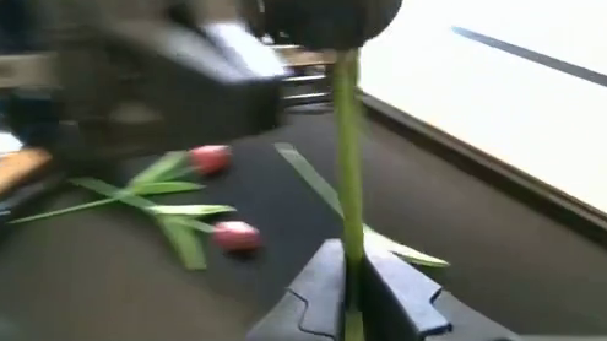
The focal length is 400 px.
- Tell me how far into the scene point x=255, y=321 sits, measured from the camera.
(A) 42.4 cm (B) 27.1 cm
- (A) 42.4 cm
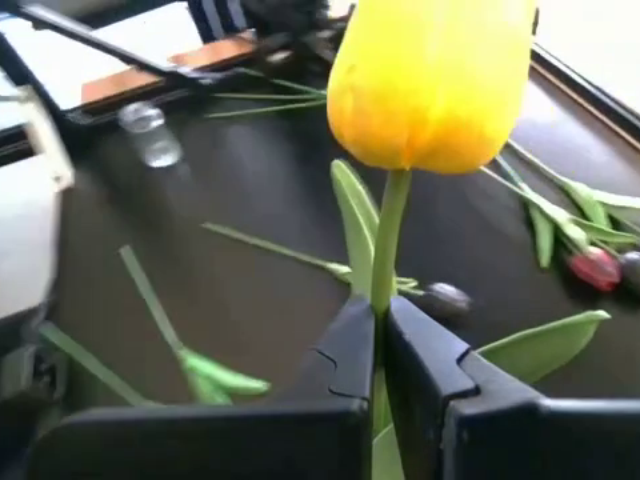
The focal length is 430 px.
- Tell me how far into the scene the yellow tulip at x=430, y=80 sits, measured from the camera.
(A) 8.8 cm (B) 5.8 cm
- (A) 8.8 cm
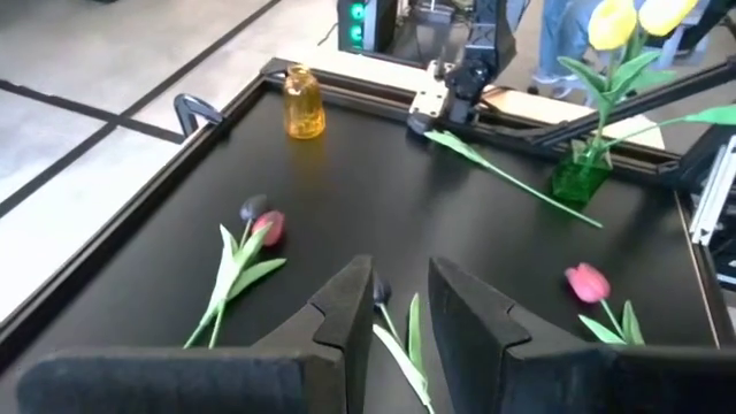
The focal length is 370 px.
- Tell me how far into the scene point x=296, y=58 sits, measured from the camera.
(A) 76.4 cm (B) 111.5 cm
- (A) 76.4 cm
